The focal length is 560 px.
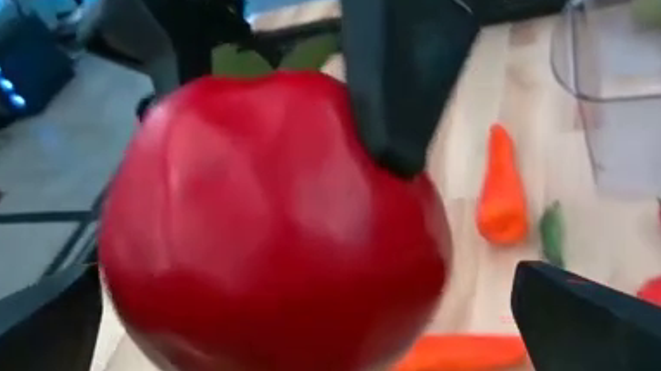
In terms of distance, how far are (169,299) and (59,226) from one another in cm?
256.8

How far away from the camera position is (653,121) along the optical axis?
0.400m

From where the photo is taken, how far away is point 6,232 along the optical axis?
2466 mm

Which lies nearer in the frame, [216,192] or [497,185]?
[216,192]

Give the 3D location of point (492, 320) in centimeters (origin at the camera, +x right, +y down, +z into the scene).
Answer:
(11.2, 9.5, 40.9)

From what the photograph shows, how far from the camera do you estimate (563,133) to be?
20.85 inches

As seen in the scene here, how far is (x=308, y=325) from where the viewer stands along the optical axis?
3.32 inches

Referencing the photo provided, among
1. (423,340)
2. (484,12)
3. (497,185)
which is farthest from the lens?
(497,185)

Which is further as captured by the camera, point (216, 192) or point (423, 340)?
point (423, 340)

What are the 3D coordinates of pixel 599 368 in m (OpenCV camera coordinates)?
(0.040, 0.027, 0.089)

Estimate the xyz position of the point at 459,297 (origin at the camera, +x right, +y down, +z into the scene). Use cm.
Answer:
(9.5, 8.4, 43.2)

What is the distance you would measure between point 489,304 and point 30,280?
2.190 meters

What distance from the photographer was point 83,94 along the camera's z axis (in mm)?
3397

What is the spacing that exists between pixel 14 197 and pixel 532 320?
308.8cm

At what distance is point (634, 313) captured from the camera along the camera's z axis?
0.086 metres

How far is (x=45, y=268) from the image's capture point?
215.5 cm

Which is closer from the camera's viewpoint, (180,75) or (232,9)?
(180,75)

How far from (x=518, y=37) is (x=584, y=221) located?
296 millimetres

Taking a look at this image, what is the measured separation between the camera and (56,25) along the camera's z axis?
4.002 m

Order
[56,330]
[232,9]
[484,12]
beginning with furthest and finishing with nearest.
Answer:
[232,9]
[484,12]
[56,330]

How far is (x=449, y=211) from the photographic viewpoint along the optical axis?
0.502 meters

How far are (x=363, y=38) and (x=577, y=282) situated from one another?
55 millimetres

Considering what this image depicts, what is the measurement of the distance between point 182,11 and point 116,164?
263.1 centimetres
